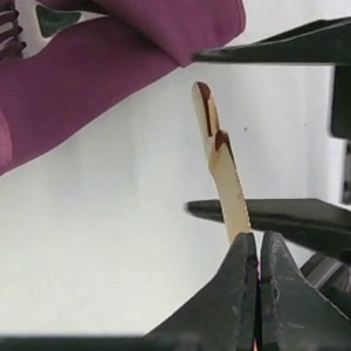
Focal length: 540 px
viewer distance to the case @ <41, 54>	269 mm
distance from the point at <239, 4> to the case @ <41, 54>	181 mm
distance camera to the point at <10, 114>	227 mm
